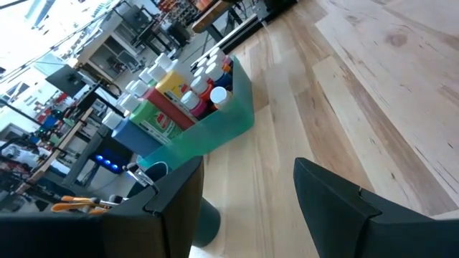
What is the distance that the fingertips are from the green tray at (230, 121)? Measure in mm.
278
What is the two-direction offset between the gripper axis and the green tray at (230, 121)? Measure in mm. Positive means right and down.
-12, 61
